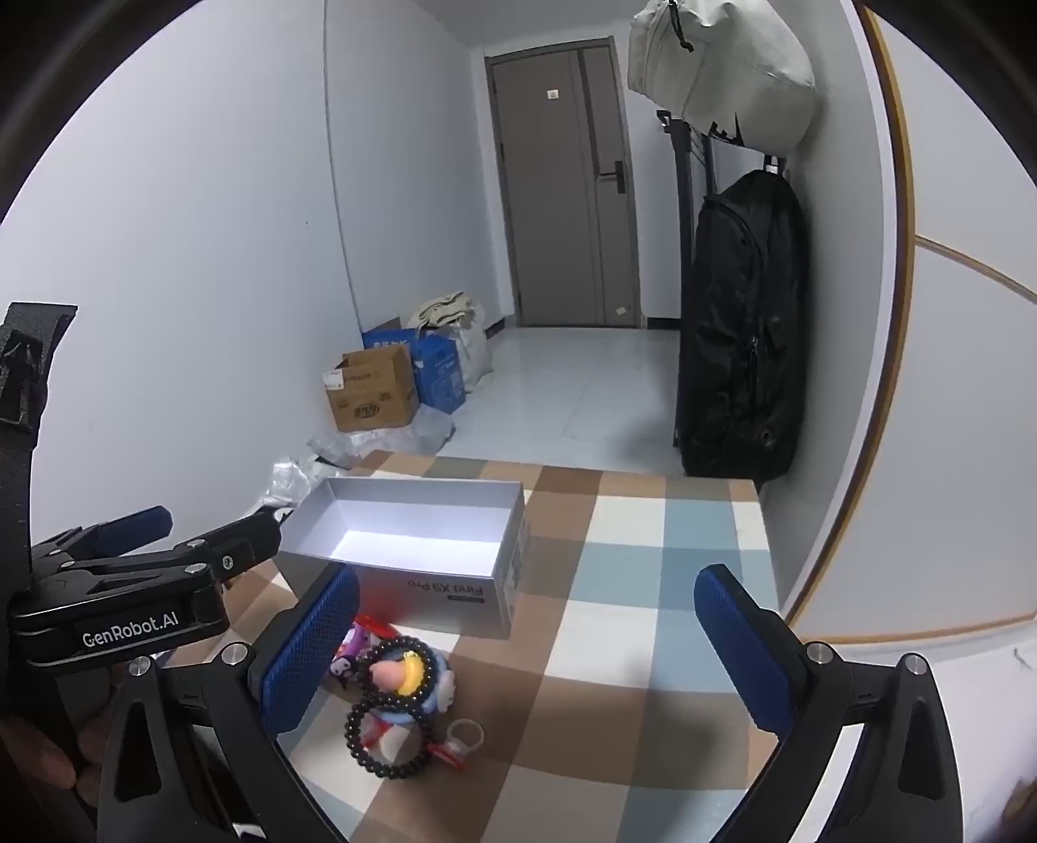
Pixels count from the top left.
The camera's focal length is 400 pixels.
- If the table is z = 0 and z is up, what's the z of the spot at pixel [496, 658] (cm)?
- 0.0 centimetres.
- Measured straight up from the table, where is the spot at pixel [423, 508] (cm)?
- 3.5 centimetres.
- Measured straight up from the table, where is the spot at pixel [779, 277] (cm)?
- 18.4 centimetres.
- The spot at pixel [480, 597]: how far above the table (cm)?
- 4.5 centimetres.
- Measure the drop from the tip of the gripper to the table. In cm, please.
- 12.9 centimetres.
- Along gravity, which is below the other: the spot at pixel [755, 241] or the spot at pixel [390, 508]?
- The spot at pixel [390, 508].
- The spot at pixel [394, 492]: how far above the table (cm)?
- 5.0 centimetres.
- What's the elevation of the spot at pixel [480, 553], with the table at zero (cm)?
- 0.0 centimetres.
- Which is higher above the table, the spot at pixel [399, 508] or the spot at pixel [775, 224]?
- The spot at pixel [775, 224].
